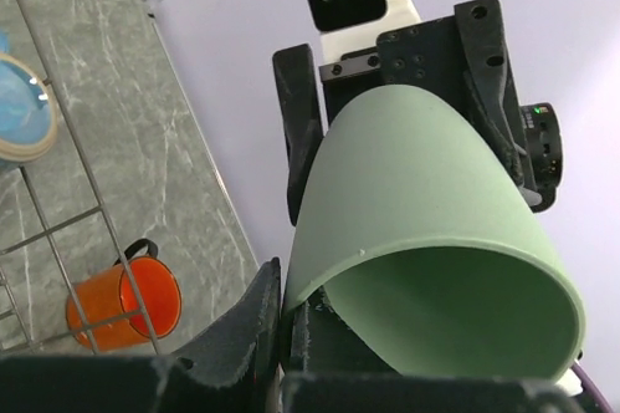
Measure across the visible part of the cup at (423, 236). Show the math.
Physical span ≈ 8.3 cm
Edges: (308, 178), (583, 317)
Span in the image = √((583 − 308)² + (317 − 178)²) = 308 px
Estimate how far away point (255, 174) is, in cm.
91.2
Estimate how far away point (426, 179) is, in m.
0.119
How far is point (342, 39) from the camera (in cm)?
27.4
